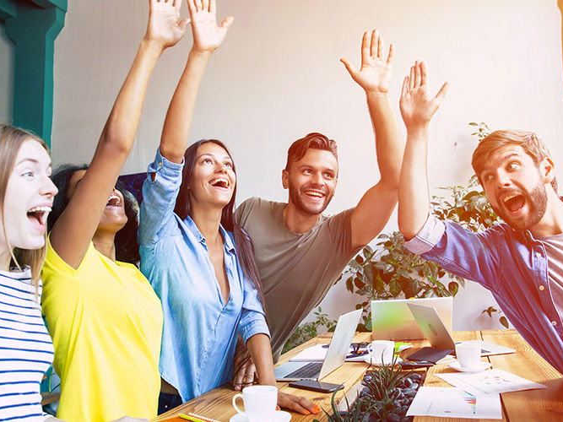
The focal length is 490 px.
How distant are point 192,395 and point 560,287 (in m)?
1.17

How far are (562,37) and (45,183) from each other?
1.23 m

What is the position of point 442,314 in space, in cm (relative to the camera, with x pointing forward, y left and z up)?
(187, -62, -40)

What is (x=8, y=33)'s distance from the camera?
5.93ft

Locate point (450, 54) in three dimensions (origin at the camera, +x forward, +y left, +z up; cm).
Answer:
(193, -67, 62)

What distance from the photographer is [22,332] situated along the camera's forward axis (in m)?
1.09

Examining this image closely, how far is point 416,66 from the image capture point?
151 centimetres

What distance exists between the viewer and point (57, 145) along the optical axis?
1850mm

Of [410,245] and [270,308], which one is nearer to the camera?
[410,245]

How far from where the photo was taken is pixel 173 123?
1.47 meters

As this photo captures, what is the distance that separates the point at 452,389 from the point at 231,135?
1.29 meters

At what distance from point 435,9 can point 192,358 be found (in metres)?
1.62

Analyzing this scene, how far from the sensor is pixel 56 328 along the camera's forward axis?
122 cm

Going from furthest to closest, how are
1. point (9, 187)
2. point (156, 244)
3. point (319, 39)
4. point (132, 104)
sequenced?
point (319, 39) > point (156, 244) > point (132, 104) > point (9, 187)

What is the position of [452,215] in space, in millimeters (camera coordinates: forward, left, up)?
(1955, -687, -19)

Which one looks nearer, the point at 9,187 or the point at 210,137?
the point at 9,187

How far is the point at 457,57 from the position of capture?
6.29 ft

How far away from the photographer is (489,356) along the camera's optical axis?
5.47ft

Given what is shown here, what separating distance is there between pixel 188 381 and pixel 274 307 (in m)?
0.42

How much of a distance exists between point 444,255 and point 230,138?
104 cm

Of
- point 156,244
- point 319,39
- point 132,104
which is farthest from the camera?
point 319,39

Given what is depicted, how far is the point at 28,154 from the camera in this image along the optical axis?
1120 mm

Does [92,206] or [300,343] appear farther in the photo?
[300,343]
